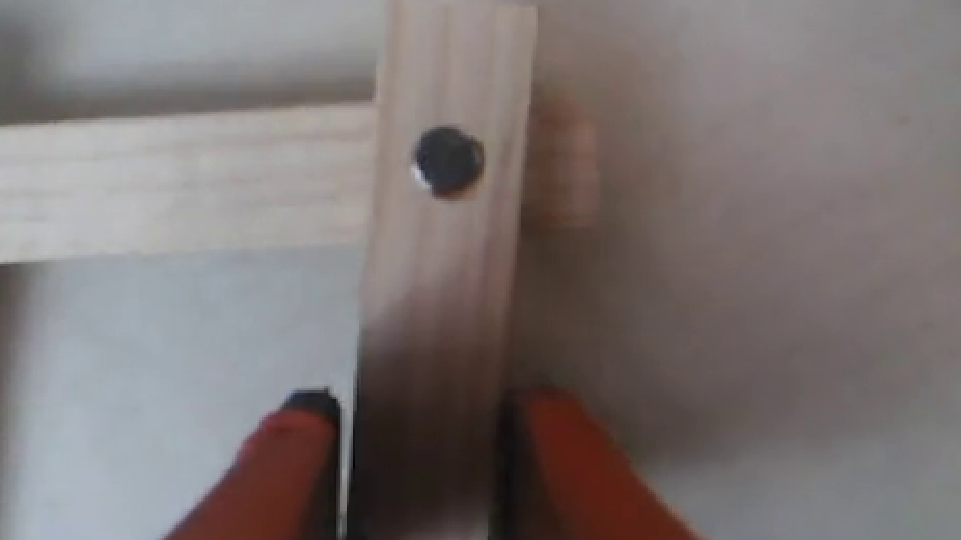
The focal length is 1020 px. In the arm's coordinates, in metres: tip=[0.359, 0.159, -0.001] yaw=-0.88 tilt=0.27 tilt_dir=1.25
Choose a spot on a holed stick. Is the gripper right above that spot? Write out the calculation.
Holed stick: at (447, 258)
Going straight down, the gripper lands at: (430, 466)
Offset right in the picture ≈ 0.002 m
Offset up in the picture ≈ 0.026 m
Picture right, in the arm's axes = (cos(yaw), sin(yaw)) = (cos(-0.88), sin(-0.88)) = (0.637, -0.771)
Picture up, in the arm's axes = (-sin(yaw), cos(yaw)) = (0.771, 0.637)
Move = offset right · picture right + offset up · picture up = 0.002 · (0.637, -0.771) + 0.026 · (0.771, 0.637) = (0.021, 0.015) m
Goal = tip + move = (0.359, 0.159) + (0.021, 0.015) = (0.380, 0.174) m
Distance to move = √(0.021² + 0.015²) = 0.026 m
Lined up (within 0.02 m)? 0.026 ≥ 0.02, so no
